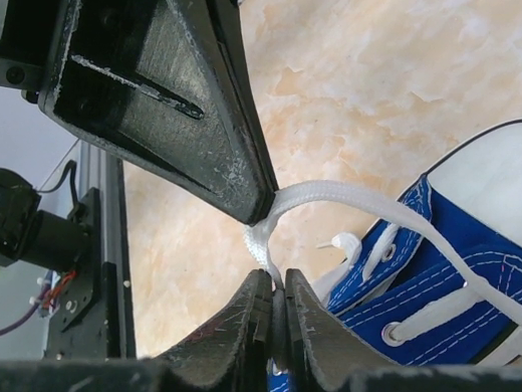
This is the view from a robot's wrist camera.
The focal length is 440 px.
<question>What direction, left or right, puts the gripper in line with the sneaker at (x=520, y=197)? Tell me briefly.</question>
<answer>Right, as far as I can tell.</answer>
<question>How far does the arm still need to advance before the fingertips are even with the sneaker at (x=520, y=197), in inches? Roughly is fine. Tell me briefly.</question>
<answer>Estimated 1 in.</answer>
